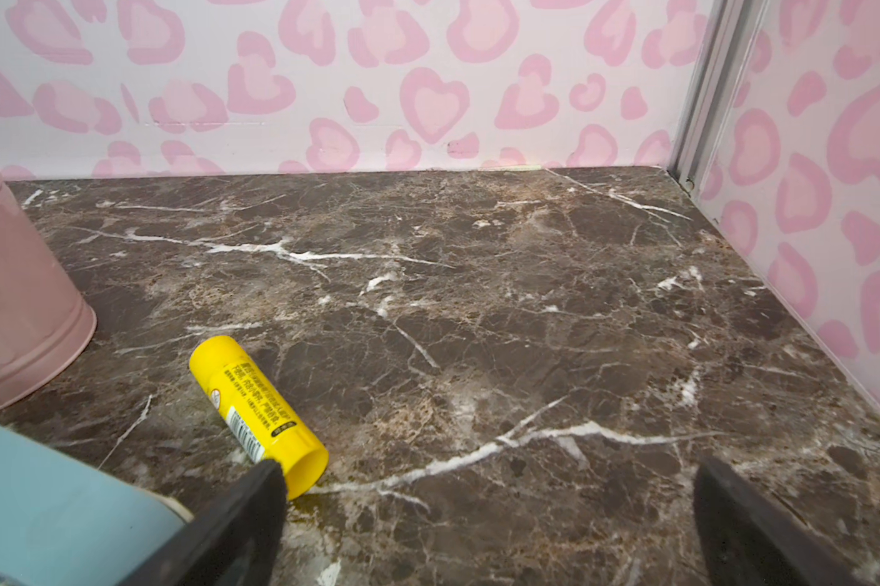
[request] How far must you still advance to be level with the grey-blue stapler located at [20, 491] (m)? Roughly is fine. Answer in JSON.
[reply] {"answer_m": 0.03}
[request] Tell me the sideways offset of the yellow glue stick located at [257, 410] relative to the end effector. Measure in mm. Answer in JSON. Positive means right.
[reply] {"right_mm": -112}
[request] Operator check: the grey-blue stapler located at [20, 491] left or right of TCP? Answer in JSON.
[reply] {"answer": "left"}
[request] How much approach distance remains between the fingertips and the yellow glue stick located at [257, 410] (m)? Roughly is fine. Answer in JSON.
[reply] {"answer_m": 0.09}
